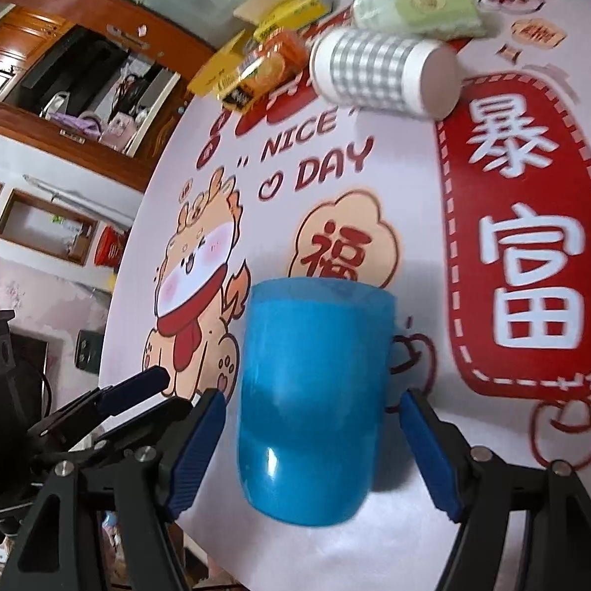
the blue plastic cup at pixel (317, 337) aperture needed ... 5.9 cm
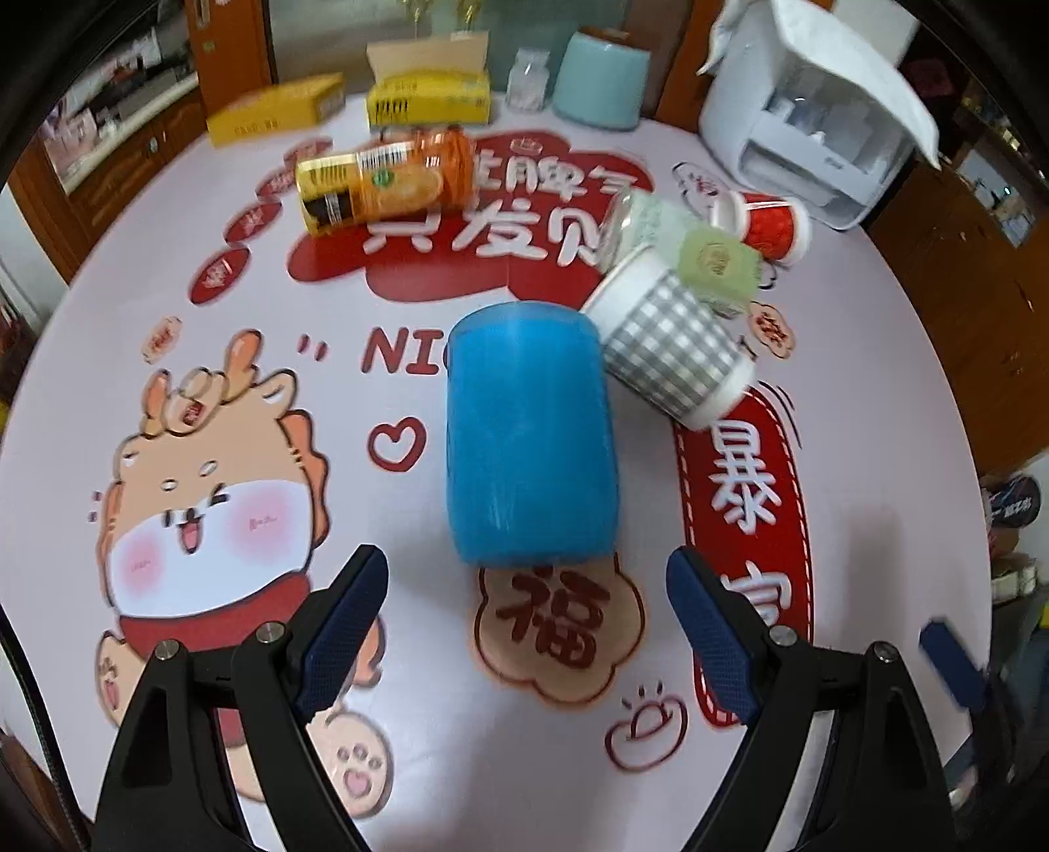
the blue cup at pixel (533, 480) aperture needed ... 6.5 cm
